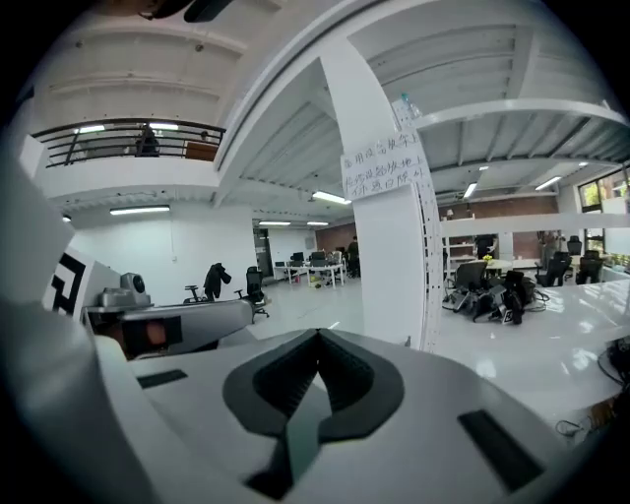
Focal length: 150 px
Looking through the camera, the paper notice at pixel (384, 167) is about 16.2 inches away.
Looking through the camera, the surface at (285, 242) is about 218.4 inches away.
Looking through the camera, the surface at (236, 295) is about 126.8 inches away.
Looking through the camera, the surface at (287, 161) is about 81.8 inches away.
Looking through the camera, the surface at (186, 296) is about 94.9 inches away.
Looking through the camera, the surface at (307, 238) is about 235.1 inches away.
